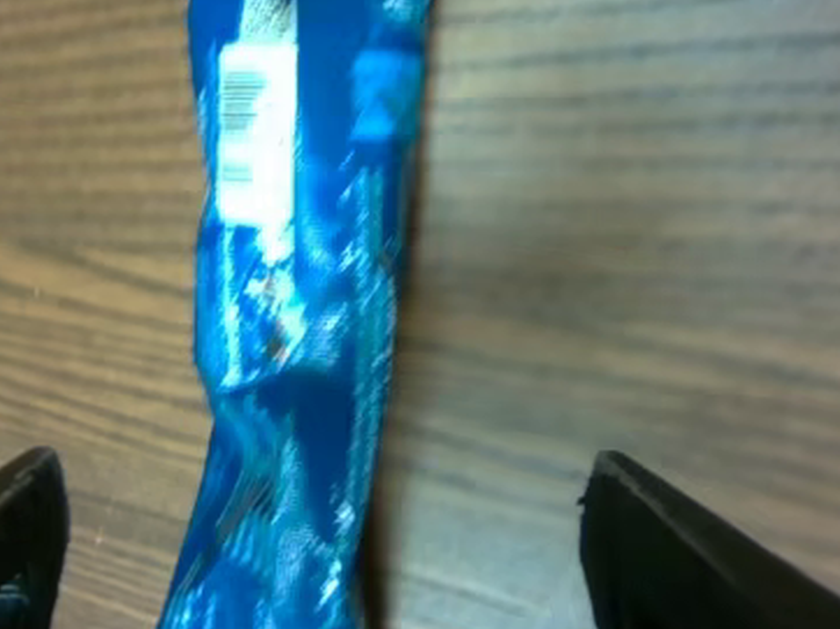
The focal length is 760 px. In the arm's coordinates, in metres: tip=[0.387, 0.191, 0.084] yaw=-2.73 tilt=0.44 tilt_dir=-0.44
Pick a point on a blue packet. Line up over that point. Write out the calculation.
Blue packet: pixel (309, 8)
Spot straight below the gripper: (434, 320)
Offset right in the picture: about -0.026 m
Offset up in the picture: about 0.073 m
Picture right, in the arm's axes = (cos(yaw), sin(yaw)) = (cos(-2.73), sin(-2.73)) = (-0.916, -0.400)
Picture up, in the arm's axes = (-sin(yaw), cos(yaw)) = (0.400, -0.916)
Move = offset right * picture right + offset up * picture up = -0.026 * (-0.916, -0.400) + 0.073 * (0.400, -0.916) = (0.053, -0.056) m
Goal = tip + move = (0.387, 0.191) + (0.053, -0.056) = (0.440, 0.135) m
Length of the move = sqrt(0.053^2 + (-0.056)^2) = 0.077 m
Lined up already (within 0.02 m)? 0.077 >= 0.02, so no
